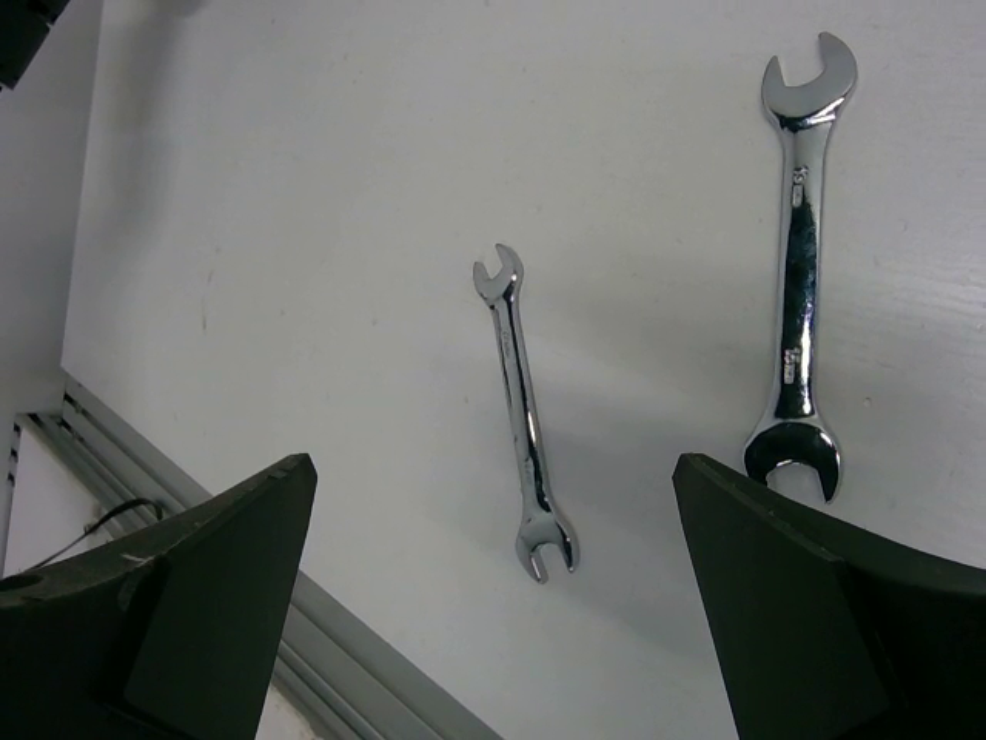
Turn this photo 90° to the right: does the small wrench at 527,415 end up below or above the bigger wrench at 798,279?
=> Above
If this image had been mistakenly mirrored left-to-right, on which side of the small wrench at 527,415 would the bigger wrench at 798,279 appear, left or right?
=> Left
